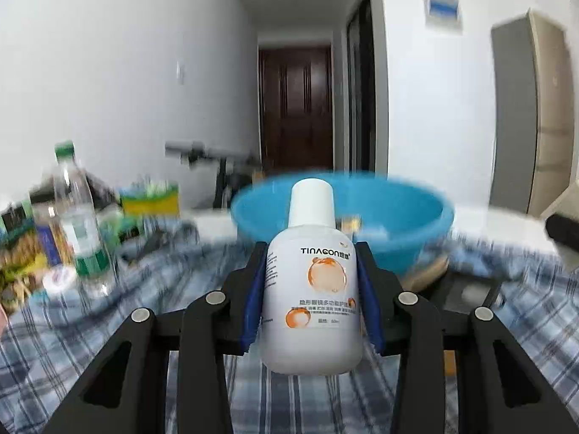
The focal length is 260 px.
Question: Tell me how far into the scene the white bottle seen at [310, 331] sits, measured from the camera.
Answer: 0.077 m

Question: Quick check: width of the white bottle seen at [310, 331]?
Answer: 0.036 m

